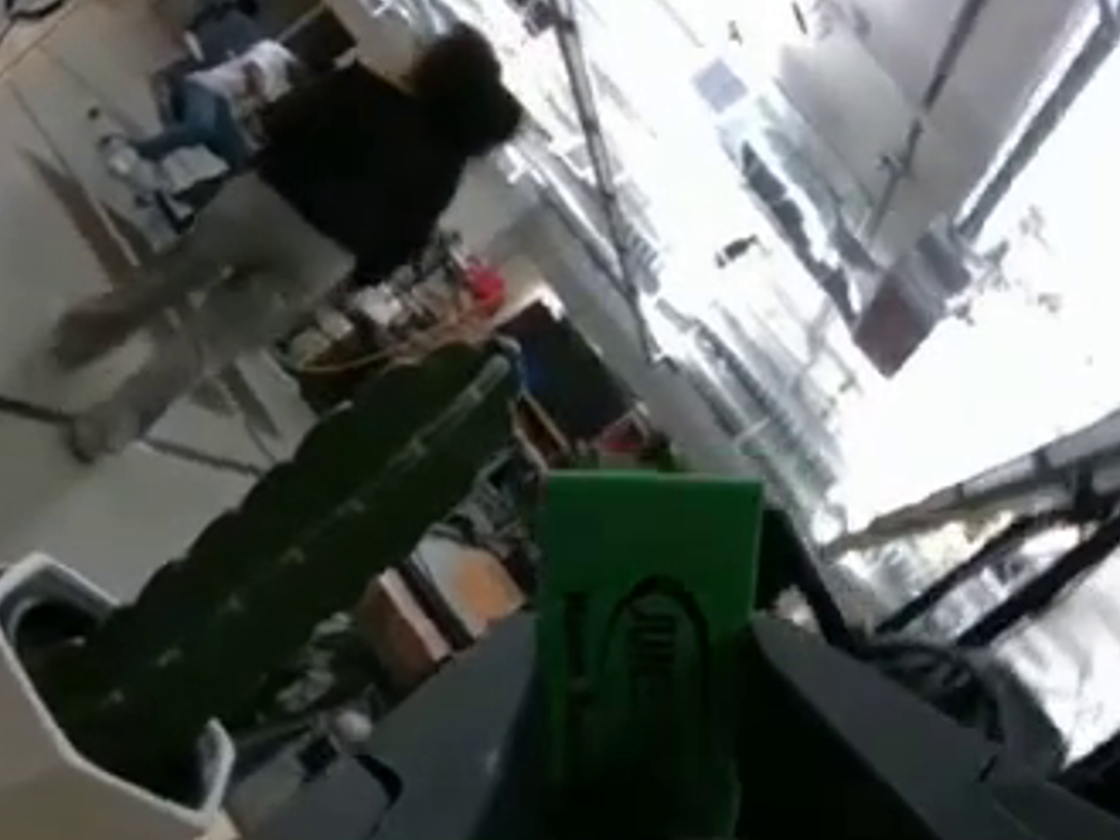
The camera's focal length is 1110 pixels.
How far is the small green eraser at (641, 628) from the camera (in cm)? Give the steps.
Real span ~ 3.3 cm
Edges: (625, 824), (654, 472)
Apparent span = sqrt((654 - 625)**2 + (824 - 472)**2) = 353 px
Distance from the camera = focal length * real span / apparent span = 1110 * 3.3 / 353 = 10.4 cm
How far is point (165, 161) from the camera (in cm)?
566.8
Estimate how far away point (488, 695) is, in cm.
8.5
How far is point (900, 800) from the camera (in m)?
0.068
